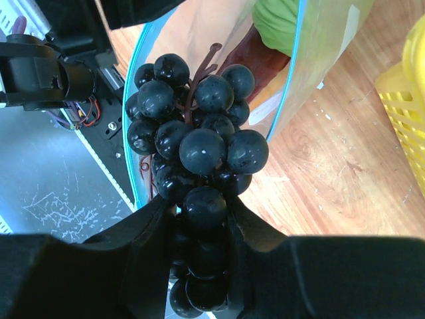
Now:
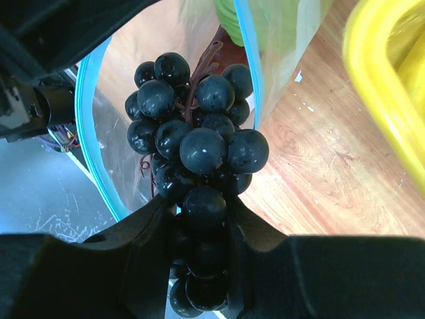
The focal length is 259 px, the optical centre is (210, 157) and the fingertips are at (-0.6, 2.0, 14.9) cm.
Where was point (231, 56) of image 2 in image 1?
[258, 58]
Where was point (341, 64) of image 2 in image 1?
[363, 76]
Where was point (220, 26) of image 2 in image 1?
[253, 26]
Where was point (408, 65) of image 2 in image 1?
out of view
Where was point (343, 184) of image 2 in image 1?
[349, 193]
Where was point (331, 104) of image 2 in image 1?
[348, 115]
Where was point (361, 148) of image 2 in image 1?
[371, 160]
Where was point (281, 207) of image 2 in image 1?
[284, 209]
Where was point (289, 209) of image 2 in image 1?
[293, 212]
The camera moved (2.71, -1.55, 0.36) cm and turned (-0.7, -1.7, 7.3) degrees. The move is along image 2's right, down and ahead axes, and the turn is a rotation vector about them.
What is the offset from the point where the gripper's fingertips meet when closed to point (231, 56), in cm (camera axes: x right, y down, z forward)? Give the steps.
Same point in image 1: (258, 58)
Lens distortion: small
With the camera's turn undone = (258, 58) rotated by (0.7, 1.7, -7.3) degrees = (253, 48)
Shift in x = 253 - 231 = 22 px
Pixels from centre = 253 - 210 = 43 px
Depth = (focal length · move right - pixels from centre · move ahead) / shift = (259 · 2.71 - 43 · 0.36) / 22 = (701.89 - 15.48) / 22 = 686.41 / 22 = 31.2 cm
Right of the camera = (x - centre x) · depth / focal length = (231 - 210) · 31.2 / 259 = 2.5 cm
Down from the camera = (y - centre y) · depth / focal length = (56 - 157) · 31.2 / 259 = -12.2 cm
From the fingertips = (right, down, depth) - fingertips = (2.5, -12.2, 31.2) - (-0.6, 2.0, 14.9) = (3.1, -14.2, 16.3) cm
Between the fingers? no
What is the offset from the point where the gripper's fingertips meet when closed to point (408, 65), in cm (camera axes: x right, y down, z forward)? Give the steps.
Same point in image 1: out of view, so can't triangulate
Estimated depth ≈ 25.1 cm
Right of the camera ≈ 19.4 cm
Down from the camera ≈ -9.1 cm
From the fingertips = (right, down, depth) - fingertips = (19.4, -9.1, 25.1) - (-0.6, 2.0, 14.9) = (20.0, -11.1, 10.2) cm
Between the fingers? no
